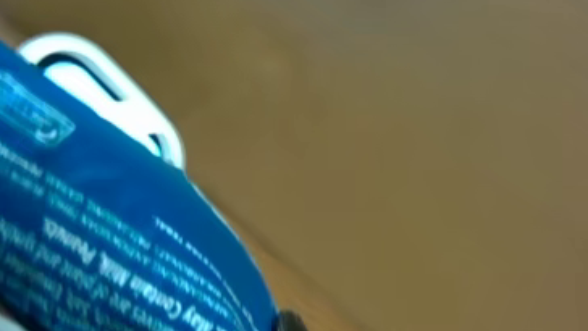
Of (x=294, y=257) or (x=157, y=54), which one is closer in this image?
(x=157, y=54)

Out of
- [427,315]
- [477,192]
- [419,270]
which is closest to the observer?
[477,192]

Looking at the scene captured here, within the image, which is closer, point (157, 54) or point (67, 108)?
point (67, 108)

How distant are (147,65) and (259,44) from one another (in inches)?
2.97

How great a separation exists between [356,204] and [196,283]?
12.07 inches

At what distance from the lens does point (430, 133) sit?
1.010ft

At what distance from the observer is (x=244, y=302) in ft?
0.25

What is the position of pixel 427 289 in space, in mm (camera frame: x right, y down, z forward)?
(107, 100, 438)

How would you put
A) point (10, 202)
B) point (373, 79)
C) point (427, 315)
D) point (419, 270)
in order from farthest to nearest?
point (427, 315) > point (419, 270) > point (373, 79) > point (10, 202)

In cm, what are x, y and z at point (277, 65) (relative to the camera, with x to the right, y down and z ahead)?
(-1.0, -5.6, 29.2)

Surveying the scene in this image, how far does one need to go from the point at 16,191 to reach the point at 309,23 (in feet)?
0.71

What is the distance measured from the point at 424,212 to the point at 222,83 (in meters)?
0.16

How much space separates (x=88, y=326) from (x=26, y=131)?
0.03 m

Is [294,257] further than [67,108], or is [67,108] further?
[294,257]

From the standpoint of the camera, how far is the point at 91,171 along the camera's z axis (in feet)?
0.23

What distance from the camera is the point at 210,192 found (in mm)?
380

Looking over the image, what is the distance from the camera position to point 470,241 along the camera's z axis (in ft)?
1.24

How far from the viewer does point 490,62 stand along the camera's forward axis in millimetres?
262

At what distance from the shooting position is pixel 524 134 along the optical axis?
0.958ft

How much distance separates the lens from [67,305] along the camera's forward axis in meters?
0.07

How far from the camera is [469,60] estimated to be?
26.4 cm

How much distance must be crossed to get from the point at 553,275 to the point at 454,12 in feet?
0.75

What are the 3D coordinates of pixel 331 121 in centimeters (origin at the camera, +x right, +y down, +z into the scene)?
(2.2, -2.6, 31.7)
